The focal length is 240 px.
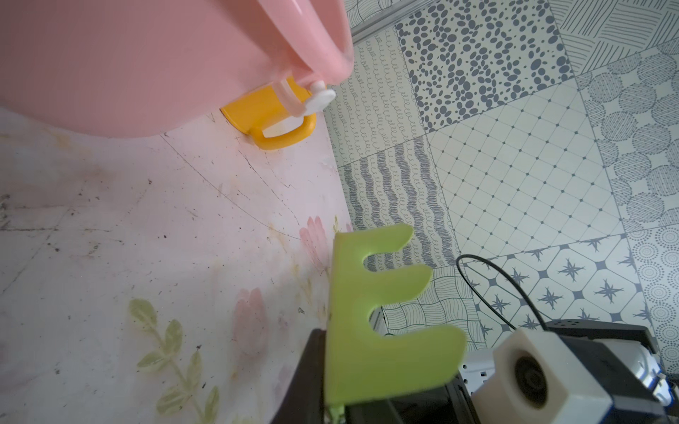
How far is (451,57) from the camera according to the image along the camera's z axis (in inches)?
25.57

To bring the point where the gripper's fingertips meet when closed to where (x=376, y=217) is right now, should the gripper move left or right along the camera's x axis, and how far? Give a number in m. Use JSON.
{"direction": "right", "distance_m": 0.128}

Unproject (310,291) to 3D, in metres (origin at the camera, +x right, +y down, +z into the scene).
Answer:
(-0.040, 0.129, 0.387)

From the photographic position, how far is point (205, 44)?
0.330 feet

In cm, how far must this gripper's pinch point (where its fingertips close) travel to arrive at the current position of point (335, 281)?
2.3

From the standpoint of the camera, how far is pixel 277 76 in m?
0.13

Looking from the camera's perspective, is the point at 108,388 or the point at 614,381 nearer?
the point at 614,381

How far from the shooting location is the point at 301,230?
16.16 inches

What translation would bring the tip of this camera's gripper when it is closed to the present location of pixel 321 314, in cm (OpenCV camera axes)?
(-2.2, 12.0, 30.5)

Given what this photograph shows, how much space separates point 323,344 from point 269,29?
11.6 cm

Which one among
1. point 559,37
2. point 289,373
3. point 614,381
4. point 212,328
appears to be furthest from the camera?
point 559,37

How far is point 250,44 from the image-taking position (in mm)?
103

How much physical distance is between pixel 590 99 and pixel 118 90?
32.98 inches

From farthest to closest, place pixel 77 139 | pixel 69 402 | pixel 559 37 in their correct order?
pixel 559 37 > pixel 77 139 > pixel 69 402

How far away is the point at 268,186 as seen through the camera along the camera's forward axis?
0.35 metres

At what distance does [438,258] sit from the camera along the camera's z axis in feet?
2.23

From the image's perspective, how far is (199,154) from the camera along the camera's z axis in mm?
254

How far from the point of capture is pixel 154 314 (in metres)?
0.18

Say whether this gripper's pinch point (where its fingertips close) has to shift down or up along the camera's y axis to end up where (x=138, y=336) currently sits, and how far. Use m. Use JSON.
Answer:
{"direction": "down", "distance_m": 0.035}

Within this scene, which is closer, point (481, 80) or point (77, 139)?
point (77, 139)

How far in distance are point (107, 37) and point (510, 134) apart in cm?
75.0

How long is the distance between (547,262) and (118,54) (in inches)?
32.02

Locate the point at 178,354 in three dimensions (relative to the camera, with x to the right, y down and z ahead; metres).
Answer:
(-0.123, 0.109, 0.187)

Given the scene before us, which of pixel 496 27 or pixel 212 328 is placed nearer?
pixel 212 328

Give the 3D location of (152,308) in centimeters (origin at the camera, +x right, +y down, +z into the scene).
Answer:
(-13.7, 7.2, 17.8)

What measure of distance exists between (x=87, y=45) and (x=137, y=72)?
0.056ft

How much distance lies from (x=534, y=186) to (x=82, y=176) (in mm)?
794
